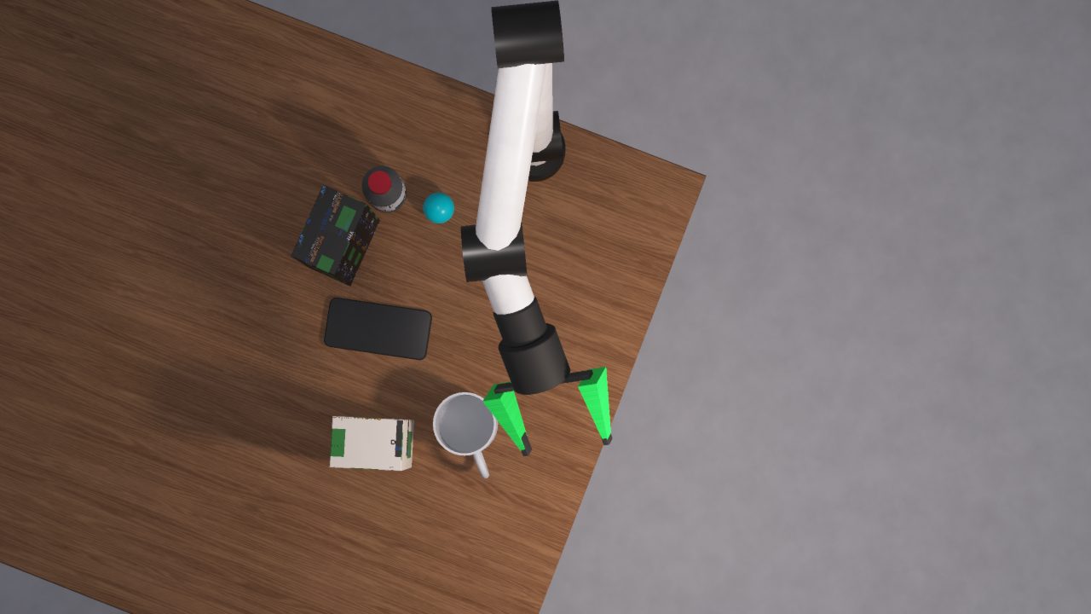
range to the ball at (438, 207):
2.32 m
the box at (336, 235) distance from viewpoint:
2.18 m
depth to the bottle at (383, 188):
2.25 m
the point at (295, 545) depth:
2.33 m
front-most of the point at (574, 115), the point at (204, 193):
The point at (204, 193)
the point at (352, 249) camera range:
2.23 m
the bottle at (383, 188) / the ball at (438, 207) distance:
0.10 m
distance camera to the point at (441, 403):
2.26 m
